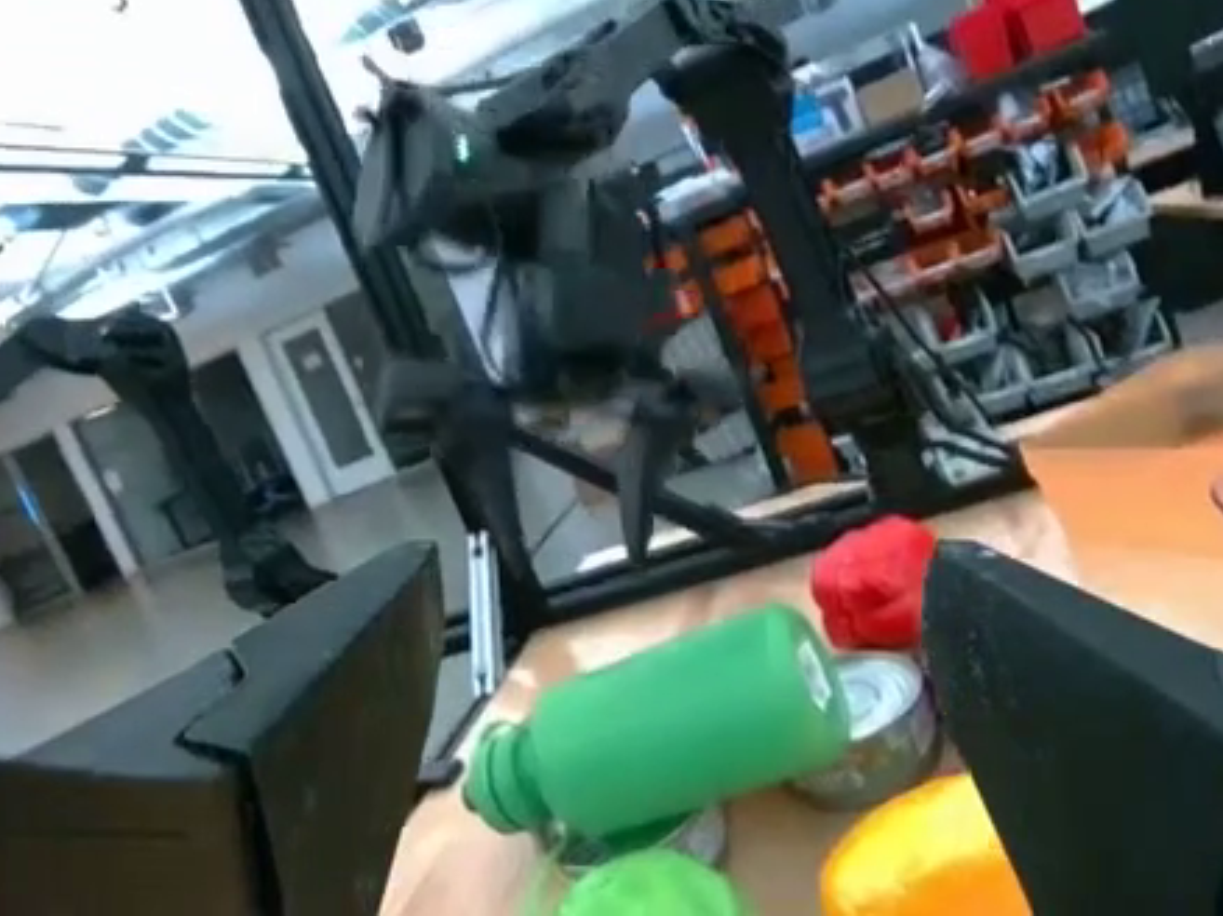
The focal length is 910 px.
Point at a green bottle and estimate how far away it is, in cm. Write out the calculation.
Pixel: (707, 719)
Edge pixels: (624, 660), (676, 813)
Size in pixels = sqrt((676 - 624)^2 + (813 - 660)^2) = 162 px
True size ≈ 7.0 cm
Depth = focal length * true size / size in pixels = 910 * 7.0 / 162 = 39.3 cm
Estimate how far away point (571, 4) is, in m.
4.159
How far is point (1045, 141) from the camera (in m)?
1.981
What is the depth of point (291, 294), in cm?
460.8
